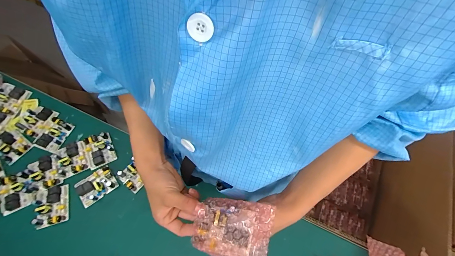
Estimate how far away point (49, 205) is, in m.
0.474
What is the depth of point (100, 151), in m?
0.538
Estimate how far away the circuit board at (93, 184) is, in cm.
50.9
